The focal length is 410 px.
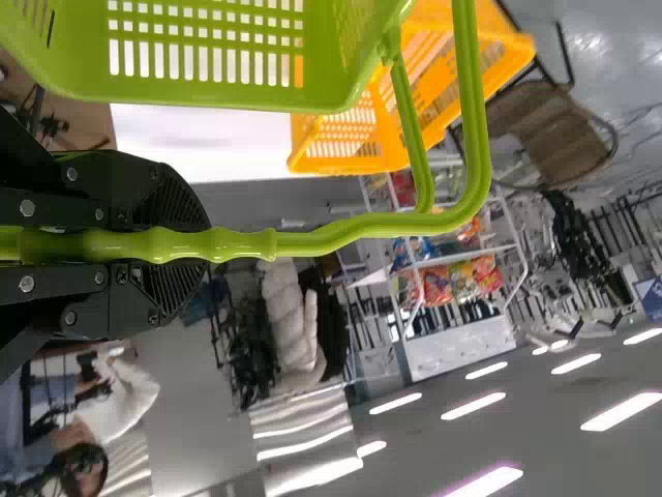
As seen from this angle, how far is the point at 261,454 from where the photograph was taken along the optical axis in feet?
12.288

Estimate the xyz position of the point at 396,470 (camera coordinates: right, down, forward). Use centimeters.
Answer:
(78.9, 268.5, 479.1)

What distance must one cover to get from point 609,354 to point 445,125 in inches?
331.71

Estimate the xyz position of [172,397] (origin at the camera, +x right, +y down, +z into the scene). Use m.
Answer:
(-1.818, 1.756, 4.650)

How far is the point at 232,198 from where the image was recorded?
9.756 ft

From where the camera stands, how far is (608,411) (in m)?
4.533

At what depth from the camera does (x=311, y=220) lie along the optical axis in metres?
3.825

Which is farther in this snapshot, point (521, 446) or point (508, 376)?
point (508, 376)

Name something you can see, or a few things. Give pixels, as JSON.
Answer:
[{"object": "green basket", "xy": [238, 93]}]

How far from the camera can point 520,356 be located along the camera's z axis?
916.0 centimetres

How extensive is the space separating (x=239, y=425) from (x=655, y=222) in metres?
7.418

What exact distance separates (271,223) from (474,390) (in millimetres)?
5821

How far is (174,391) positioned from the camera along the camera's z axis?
15.321ft

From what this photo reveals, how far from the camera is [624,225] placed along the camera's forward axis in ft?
22.386

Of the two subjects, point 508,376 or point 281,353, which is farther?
point 508,376

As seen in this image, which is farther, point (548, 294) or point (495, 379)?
point (495, 379)

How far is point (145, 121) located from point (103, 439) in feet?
6.079

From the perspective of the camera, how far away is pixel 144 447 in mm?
3416
